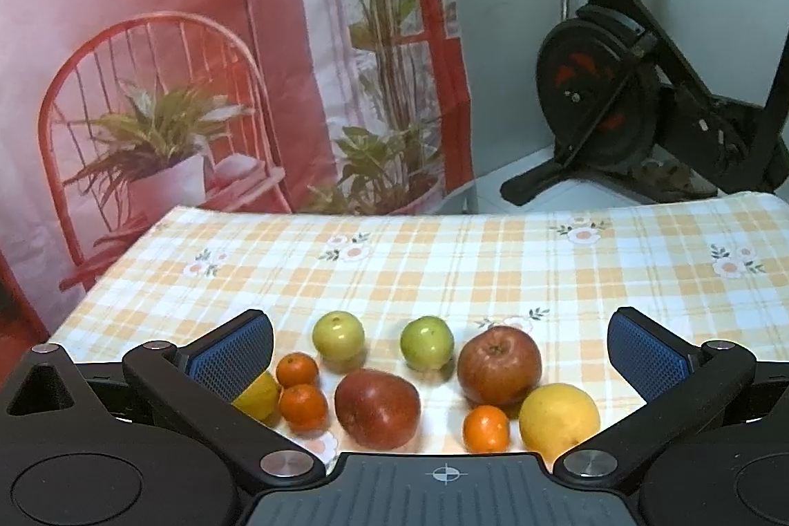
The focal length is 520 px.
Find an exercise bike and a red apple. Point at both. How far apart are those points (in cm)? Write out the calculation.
Exercise bike: pixel (619, 90), depth ≈ 134.4 cm
Red apple: pixel (499, 361), depth ≈ 36.6 cm
Gap across the image ≈ 60.7 cm
Depth gap = 134.4 − 36.6 = 97.8 cm
Distance = √(gap across the image² + depth gap²) = √(60.7² + 97.8²) = 115.1 cm
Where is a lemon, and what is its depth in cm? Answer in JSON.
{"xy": [557, 417], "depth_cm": 31.2}
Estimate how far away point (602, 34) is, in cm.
131.4
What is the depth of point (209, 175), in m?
0.828
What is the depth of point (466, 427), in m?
0.342
